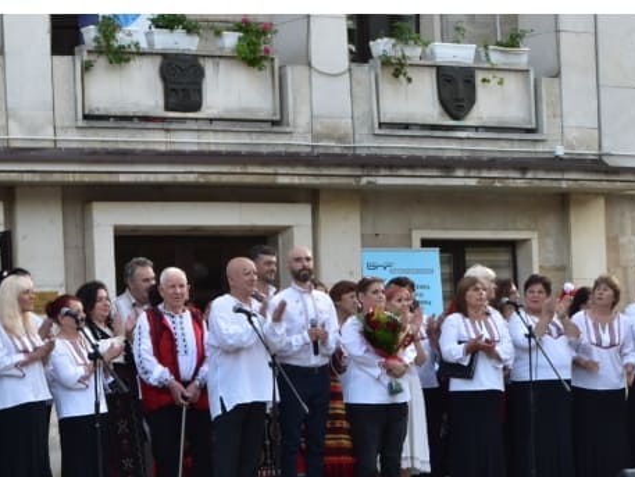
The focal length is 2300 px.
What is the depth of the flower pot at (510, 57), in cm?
2153.1
